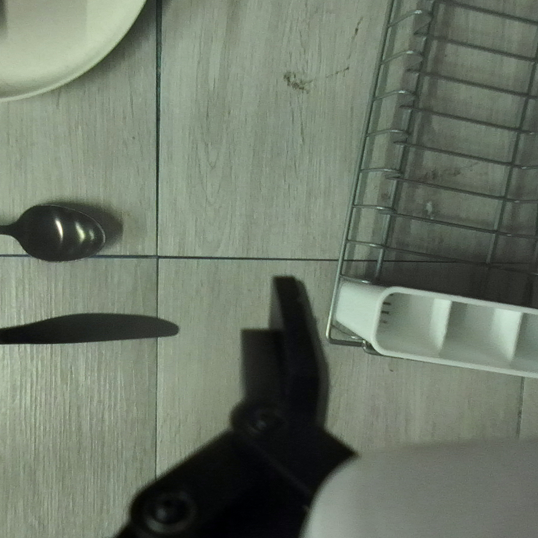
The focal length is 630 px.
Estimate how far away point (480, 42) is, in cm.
48.0
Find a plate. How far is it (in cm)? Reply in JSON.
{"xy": [39, 33], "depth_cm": 43.6}
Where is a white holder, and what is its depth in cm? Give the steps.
Pixel: (428, 326)
Endpoints: (460, 366), (470, 298)
Size in pixels = √((470 − 460)² + (366 − 298)²) = 69 px
True size ≈ 4.6 cm
Distance = focal length × true size / size in pixels = 630 × 4.6 / 69 = 42.0 cm
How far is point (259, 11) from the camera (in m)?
0.45
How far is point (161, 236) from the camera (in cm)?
46.8
